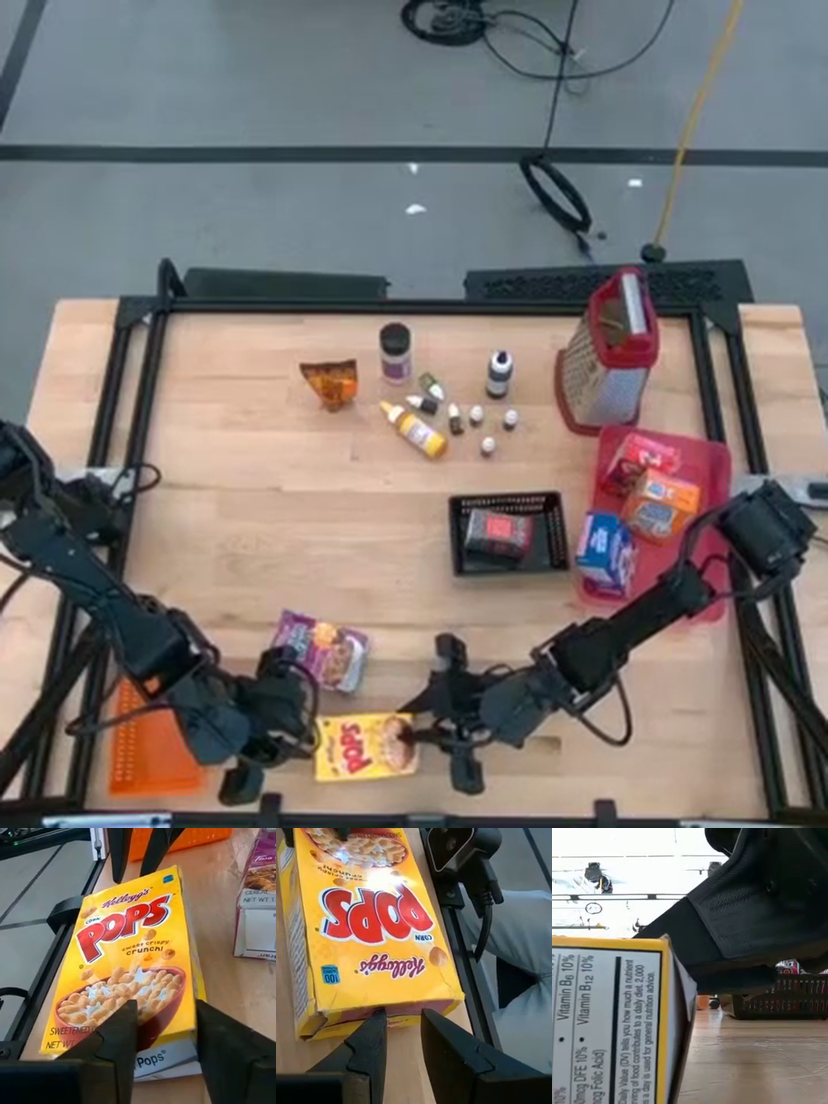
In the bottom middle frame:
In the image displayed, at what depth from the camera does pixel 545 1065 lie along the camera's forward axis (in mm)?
513

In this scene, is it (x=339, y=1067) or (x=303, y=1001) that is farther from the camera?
(x=303, y=1001)

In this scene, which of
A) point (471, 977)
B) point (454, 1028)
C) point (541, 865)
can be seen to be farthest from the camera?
point (541, 865)

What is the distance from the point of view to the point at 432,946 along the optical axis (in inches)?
5.23

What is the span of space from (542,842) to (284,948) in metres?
2.55

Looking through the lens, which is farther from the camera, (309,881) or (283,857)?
(283,857)

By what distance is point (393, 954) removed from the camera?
0.12 m

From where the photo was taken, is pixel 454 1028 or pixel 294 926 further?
pixel 294 926

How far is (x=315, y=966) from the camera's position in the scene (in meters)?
0.10

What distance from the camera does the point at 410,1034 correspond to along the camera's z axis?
155mm

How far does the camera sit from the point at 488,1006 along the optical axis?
19.2 centimetres

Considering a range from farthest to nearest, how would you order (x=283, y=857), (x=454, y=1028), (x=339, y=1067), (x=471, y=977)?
1. (x=471, y=977)
2. (x=283, y=857)
3. (x=454, y=1028)
4. (x=339, y=1067)

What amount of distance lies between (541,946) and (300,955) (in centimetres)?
62.0

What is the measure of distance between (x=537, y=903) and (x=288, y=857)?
2.074 feet

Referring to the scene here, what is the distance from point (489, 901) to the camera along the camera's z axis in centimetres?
19.2

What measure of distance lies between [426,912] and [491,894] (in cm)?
7.0

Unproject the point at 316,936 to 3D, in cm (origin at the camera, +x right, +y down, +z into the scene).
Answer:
(-4.1, -1.2, 10.5)

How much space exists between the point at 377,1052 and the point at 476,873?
16.1 cm

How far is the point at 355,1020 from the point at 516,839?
7.651 ft

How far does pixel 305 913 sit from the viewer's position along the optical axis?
0.11 meters

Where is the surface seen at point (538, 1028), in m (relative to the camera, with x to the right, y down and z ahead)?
(0.234, 0.120, 0.536)

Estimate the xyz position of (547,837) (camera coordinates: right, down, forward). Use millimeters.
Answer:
(1069, -1045, 2320)

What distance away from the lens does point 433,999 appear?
118 millimetres
